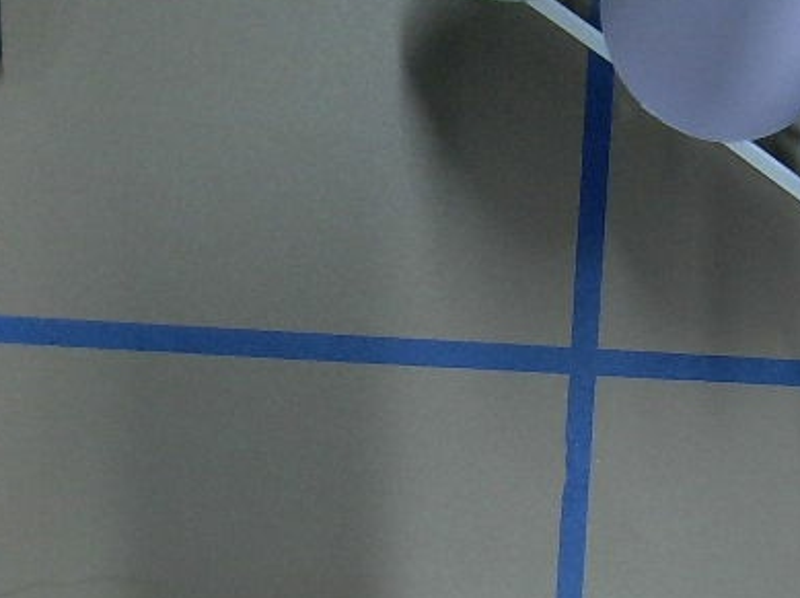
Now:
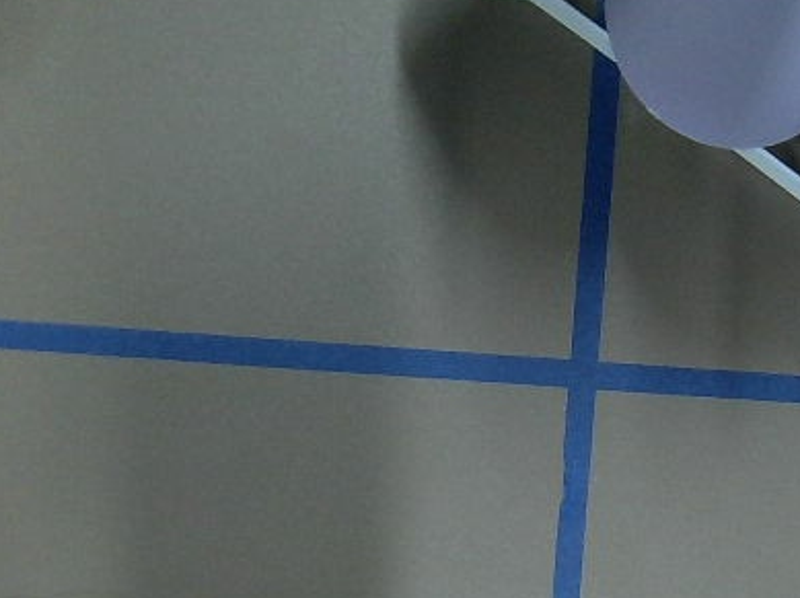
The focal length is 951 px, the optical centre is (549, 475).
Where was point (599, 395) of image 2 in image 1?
[599, 381]
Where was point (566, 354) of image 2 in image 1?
[567, 342]
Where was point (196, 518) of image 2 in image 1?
[213, 505]
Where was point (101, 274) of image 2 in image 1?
[118, 272]
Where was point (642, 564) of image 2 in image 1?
[642, 542]
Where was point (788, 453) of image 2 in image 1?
[780, 433]
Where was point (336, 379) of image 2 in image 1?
[345, 369]
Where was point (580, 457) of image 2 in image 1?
[581, 440]
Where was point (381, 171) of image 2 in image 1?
[386, 169]
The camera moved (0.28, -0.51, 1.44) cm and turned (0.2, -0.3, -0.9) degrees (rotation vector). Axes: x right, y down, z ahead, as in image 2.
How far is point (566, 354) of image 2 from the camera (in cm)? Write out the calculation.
Match in image 1: (567, 342)
Lens distortion: small
Without the rotation = (567, 342) rotated by (-0.2, 0.3, 0.9) degrees = (574, 346)
Shift in x = 574 - 566 = 8 px, too small to triangulate
Depth by eye ≈ 33.9 cm
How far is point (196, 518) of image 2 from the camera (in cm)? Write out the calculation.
Match in image 1: (213, 505)
Lens distortion: small
Without the rotation = (213, 505) rotated by (-0.2, 0.3, 0.9) degrees = (218, 503)
Shift in x = 218 - 196 = 22 px
Pixels from centre = 218 - 549 = -331 px
Depth = (focal length * move right - pixels from centre * move ahead) / shift = (951 * 0.28 - (-331) * 1.44) / 22 = (266.28 - (-476.64)) / 22 = 742.92 / 22 = 33.8 cm
